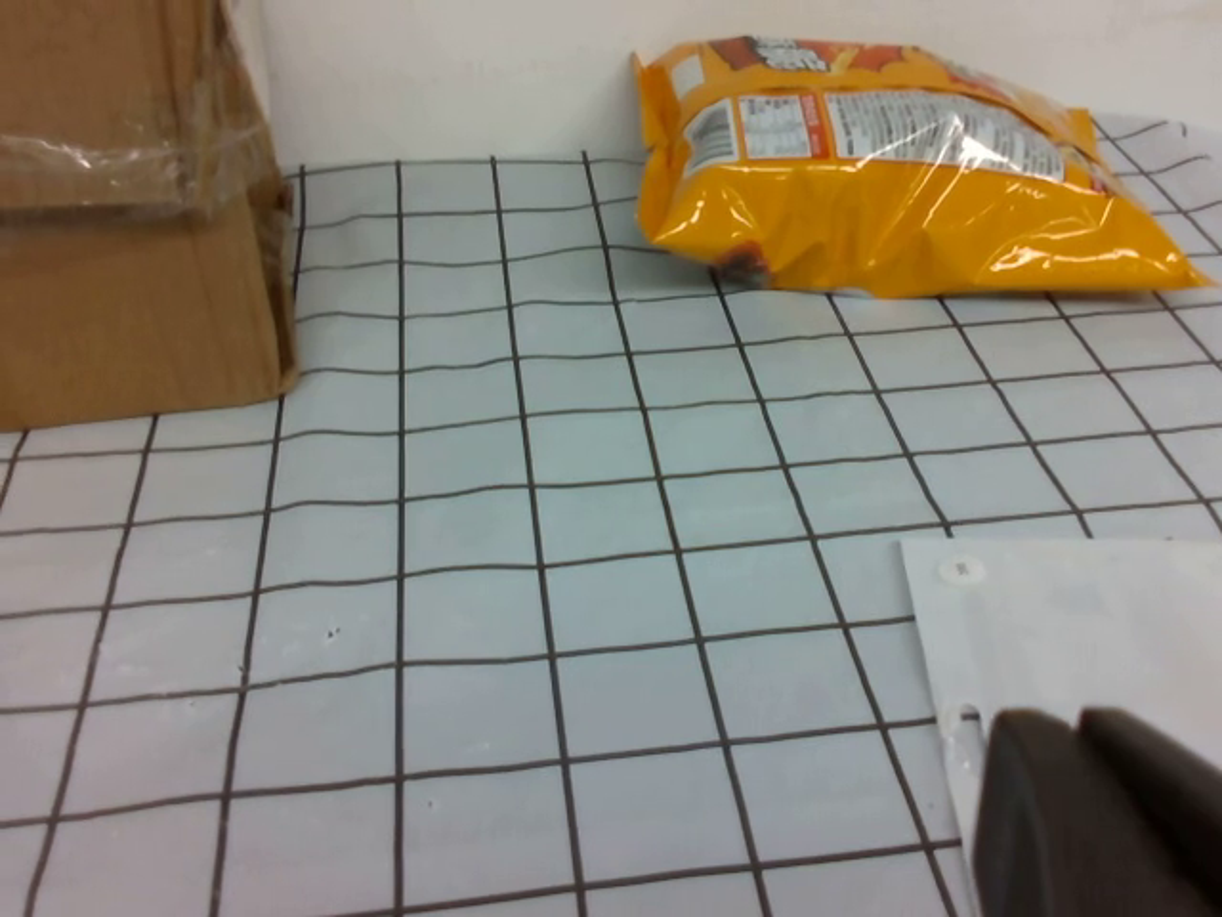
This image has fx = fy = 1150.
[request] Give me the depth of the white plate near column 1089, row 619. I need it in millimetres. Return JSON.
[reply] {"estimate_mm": 398}
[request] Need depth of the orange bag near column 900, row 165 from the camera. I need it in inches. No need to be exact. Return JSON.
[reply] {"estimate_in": 20}
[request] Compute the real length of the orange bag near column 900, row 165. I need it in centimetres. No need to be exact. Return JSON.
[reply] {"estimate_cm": 22}
